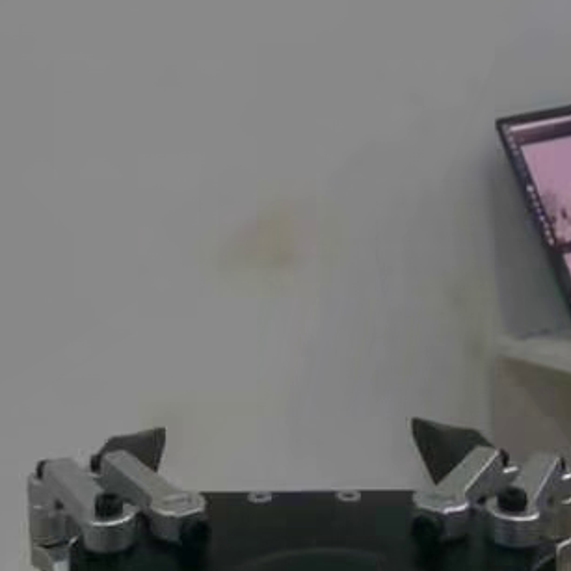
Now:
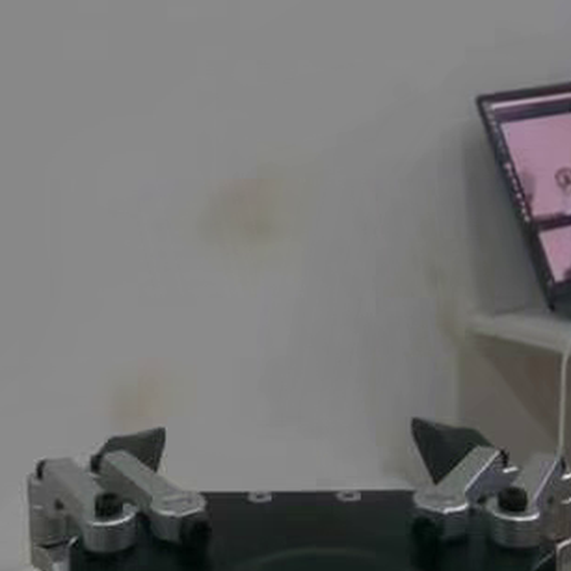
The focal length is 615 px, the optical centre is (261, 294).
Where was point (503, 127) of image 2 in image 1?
[523, 149]
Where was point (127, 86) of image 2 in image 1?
[148, 126]
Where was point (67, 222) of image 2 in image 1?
[94, 260]
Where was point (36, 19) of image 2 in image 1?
[59, 65]
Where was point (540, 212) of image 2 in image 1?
[564, 234]
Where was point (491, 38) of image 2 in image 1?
[509, 60]
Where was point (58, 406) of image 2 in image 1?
[89, 441]
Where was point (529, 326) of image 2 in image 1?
[557, 350]
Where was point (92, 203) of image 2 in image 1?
[117, 241]
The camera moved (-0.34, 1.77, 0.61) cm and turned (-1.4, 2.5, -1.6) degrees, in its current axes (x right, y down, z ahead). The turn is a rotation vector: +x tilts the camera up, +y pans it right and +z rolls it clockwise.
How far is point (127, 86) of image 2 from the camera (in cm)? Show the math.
In image 1: (148, 126)
Lens distortion: small
Without the rotation = (148, 126) rotated by (1.4, -2.5, 1.6) degrees = (124, 105)
Disparity in y = 105 - 86 = 19 px
Pixels from centre = 105 - 294 = -189 px
Depth = (focal length * move down - pixels from centre * move ahead) / disparity = (615 * 1.77 - (-189) * 0.61) / 19 = (1088.55 - (-115.29)) / 19 = 1203.84 / 19 = 63.4 cm
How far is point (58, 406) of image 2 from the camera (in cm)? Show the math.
In image 1: (89, 441)
Lens distortion: small
Without the rotation = (89, 441) rotated by (1.4, -2.5, 1.6) degrees = (57, 422)
Disparity in y = 422 - 406 = 16 px
Pixels from centre = 422 - 294 = 128 px
Depth = (focal length * move down - pixels from centre * move ahead) / disparity = (615 * 1.77 - 128 * 0.61) / 16 = (1088.55 - 78.08) / 16 = 1010.47 / 16 = 63.2 cm
